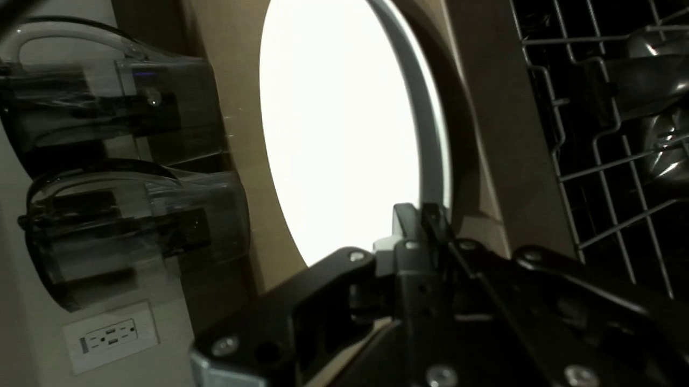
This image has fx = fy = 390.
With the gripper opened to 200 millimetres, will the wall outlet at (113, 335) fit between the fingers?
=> yes
